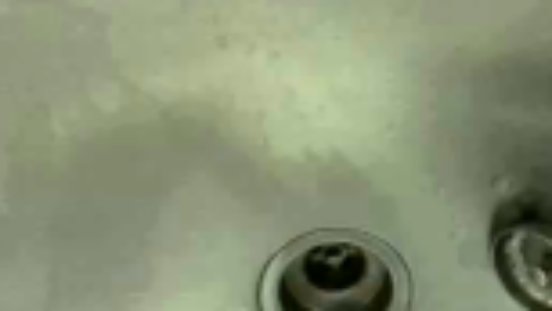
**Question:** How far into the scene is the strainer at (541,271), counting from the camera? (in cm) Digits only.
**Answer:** 53.9

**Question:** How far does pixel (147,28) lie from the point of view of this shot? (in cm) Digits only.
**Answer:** 51.1

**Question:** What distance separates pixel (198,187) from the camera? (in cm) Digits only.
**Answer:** 56.0

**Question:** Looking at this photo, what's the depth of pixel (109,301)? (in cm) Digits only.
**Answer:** 60.5

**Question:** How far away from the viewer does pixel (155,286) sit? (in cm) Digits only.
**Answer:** 59.9

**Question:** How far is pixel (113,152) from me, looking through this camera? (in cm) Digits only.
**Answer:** 55.0

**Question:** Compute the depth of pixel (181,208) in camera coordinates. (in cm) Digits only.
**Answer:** 56.8

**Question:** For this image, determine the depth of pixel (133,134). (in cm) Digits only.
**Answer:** 54.4

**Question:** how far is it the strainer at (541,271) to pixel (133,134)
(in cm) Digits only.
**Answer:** 29.5

